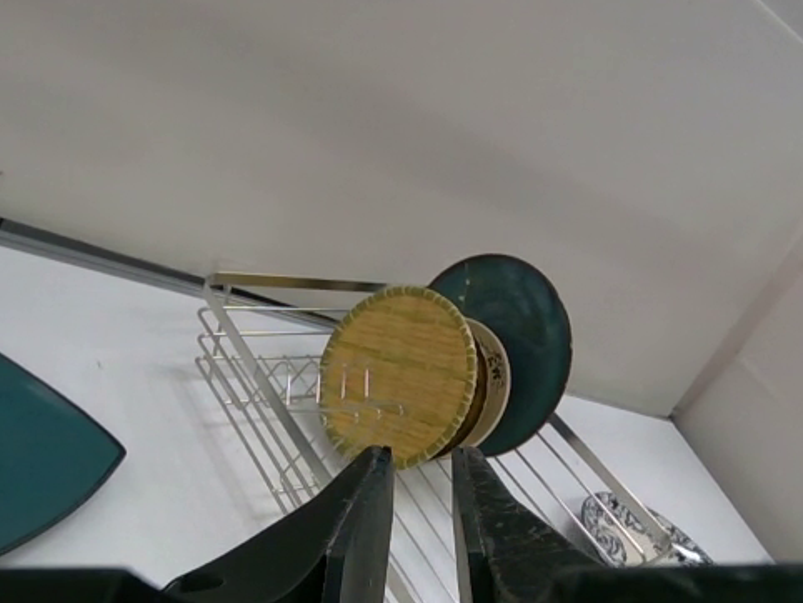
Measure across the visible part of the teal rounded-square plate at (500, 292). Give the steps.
Physical size: about 18.7 cm
Opposite edges: (484, 255), (538, 428)
Size in the image = sqrt((538 - 484)^2 + (428 - 255)^2) = 181 px
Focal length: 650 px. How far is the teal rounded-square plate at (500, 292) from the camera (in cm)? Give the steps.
Depth = focal length * physical size / size in the image = 650 * 18.7 / 181 = 67.2 cm
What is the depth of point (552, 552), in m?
0.08
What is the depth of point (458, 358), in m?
0.59
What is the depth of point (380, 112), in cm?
69.9
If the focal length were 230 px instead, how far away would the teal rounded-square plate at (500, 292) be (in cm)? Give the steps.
Depth = focal length * physical size / size in the image = 230 * 18.7 / 181 = 23.8 cm
